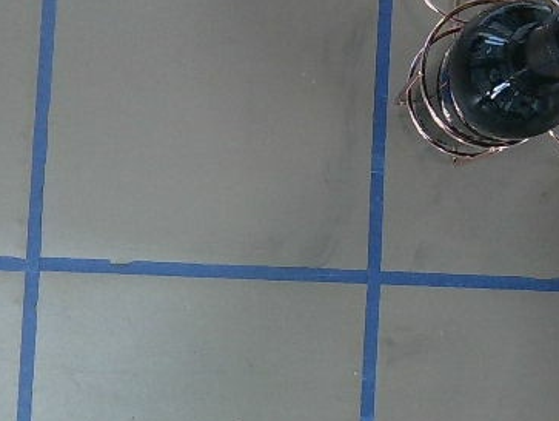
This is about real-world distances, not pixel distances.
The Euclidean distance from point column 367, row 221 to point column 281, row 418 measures 0.155 m.
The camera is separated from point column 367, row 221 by 0.516 m.
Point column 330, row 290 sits 0.516 m from the camera.
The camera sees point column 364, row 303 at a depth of 0.514 m.
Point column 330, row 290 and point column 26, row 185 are 0.229 m apart.
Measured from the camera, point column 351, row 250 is 0.516 m away.
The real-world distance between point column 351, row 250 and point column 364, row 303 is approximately 0.039 m.
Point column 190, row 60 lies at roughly 0.524 m from the camera.
